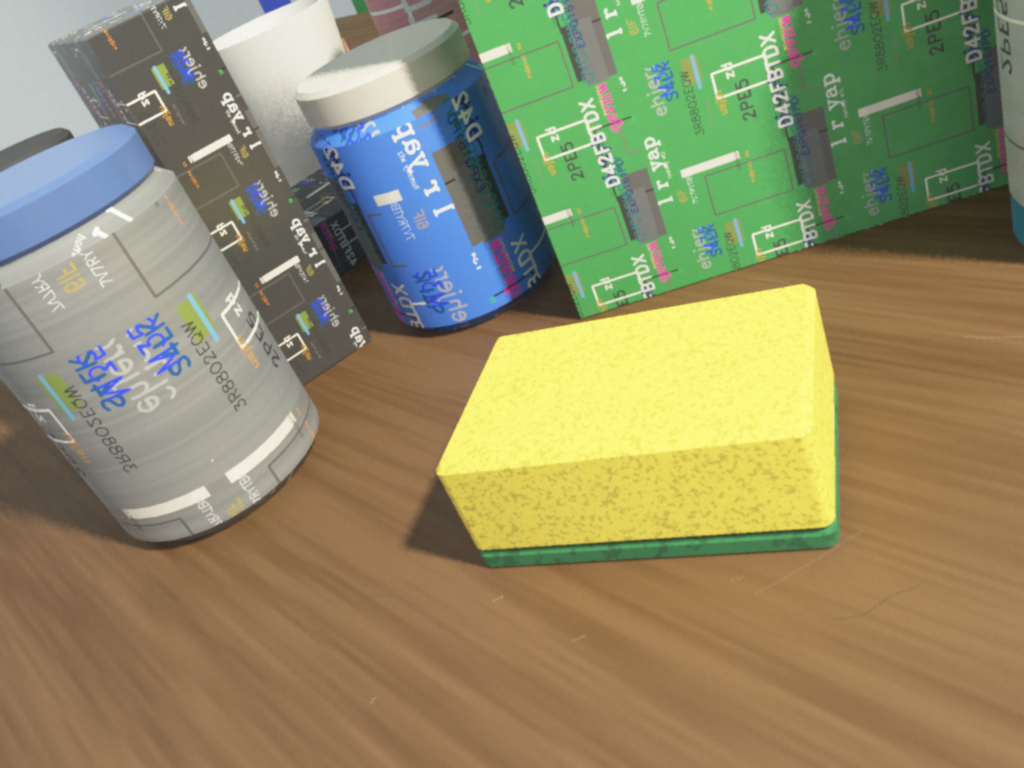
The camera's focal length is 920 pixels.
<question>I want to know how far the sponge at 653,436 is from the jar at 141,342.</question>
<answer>About 16.7cm.</answer>
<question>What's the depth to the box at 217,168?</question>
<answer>35.2cm.</answer>
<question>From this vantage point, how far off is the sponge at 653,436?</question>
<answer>Depth: 21.8cm.</answer>
